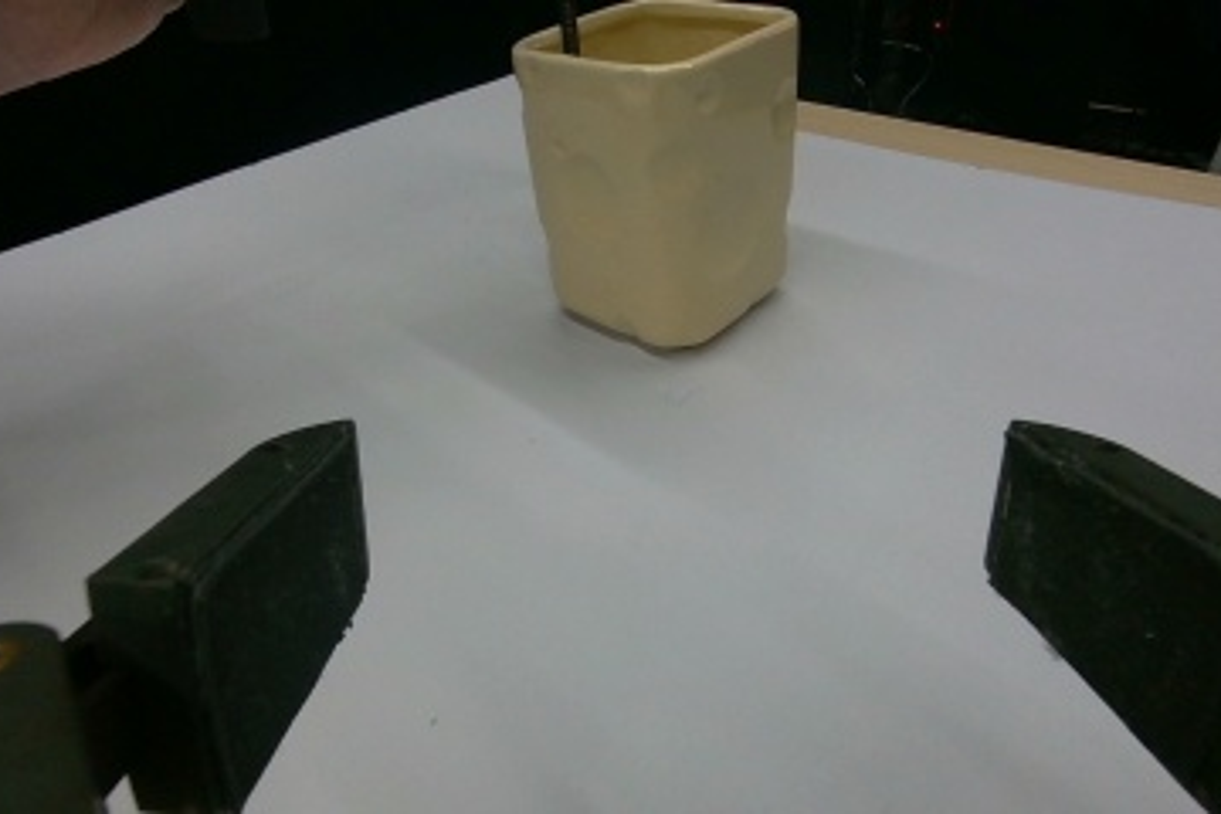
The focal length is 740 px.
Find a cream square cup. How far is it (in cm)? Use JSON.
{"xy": [659, 110], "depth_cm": 22.8}
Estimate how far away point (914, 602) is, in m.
0.193
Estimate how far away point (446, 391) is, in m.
0.289
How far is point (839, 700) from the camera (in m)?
0.175
